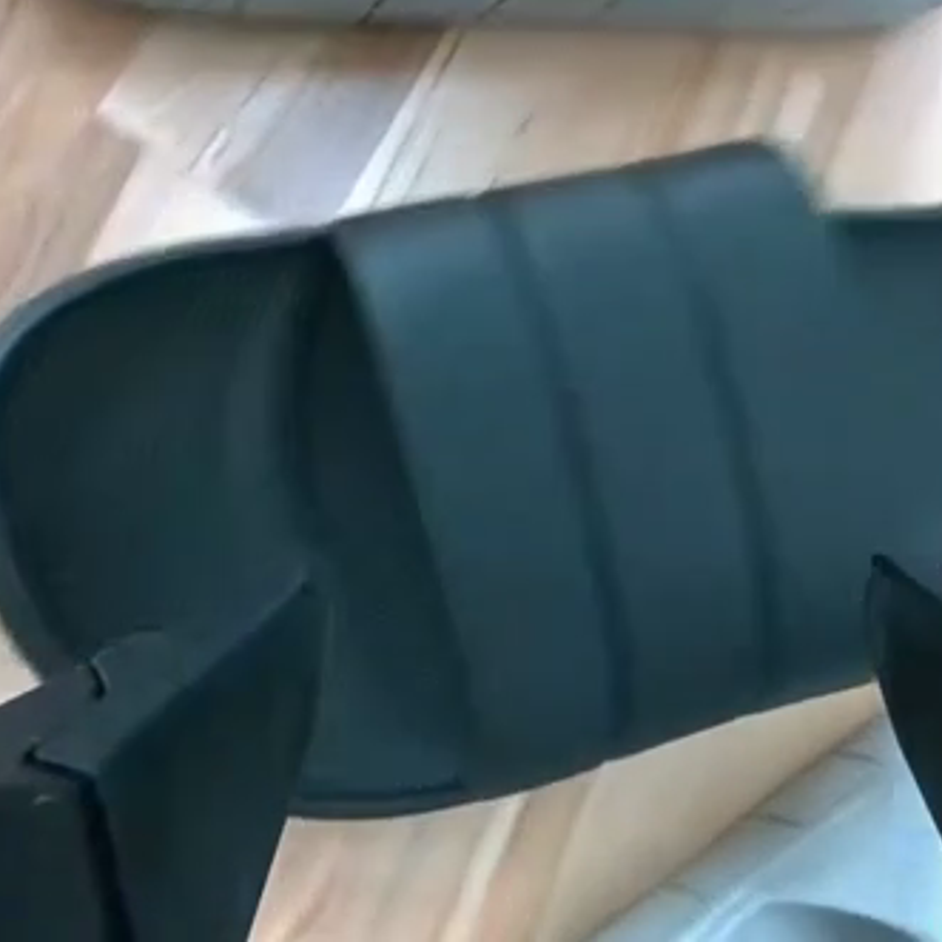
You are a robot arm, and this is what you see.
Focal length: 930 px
| the wide strap depth value (m) | 0.143 |
| the wide strap width across (m) | 0.070 |
